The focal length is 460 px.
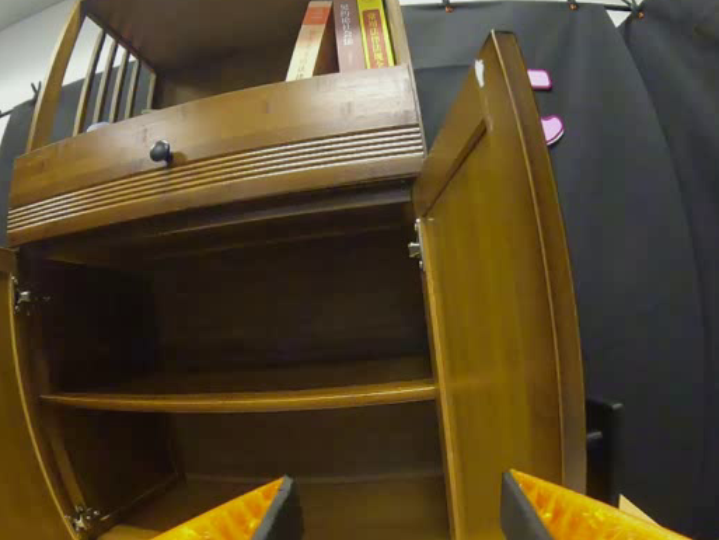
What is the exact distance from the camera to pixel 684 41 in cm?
77.4

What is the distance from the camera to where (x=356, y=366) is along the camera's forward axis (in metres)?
0.650

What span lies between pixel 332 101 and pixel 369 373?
0.378 m

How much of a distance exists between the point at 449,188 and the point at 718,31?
100.4 centimetres

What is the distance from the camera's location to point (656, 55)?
0.902 m

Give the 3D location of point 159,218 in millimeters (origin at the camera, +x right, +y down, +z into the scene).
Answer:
(-226, -66, 468)

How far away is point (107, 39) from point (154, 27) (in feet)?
0.376

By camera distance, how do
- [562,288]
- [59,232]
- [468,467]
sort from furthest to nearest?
[59,232], [468,467], [562,288]

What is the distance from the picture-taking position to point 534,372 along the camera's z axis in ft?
0.559

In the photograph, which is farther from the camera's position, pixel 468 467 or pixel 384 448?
pixel 384 448

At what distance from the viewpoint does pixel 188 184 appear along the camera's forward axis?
0.458 meters

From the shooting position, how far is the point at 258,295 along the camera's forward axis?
2.694ft

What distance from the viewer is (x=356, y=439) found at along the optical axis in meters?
0.809

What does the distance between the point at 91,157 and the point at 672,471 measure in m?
1.343

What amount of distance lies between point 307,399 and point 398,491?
0.437 metres

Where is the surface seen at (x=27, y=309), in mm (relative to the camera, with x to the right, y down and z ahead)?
(-476, 63, 513)

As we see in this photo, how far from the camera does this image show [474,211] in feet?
0.798

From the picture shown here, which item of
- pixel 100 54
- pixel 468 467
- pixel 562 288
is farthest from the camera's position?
pixel 100 54

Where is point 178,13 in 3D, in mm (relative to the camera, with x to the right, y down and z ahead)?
(-387, -607, 744)

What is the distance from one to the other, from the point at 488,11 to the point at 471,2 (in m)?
0.071

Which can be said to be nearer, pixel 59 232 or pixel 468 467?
pixel 468 467

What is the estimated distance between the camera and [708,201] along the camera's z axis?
0.804 m

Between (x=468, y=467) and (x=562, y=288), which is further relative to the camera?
(x=468, y=467)
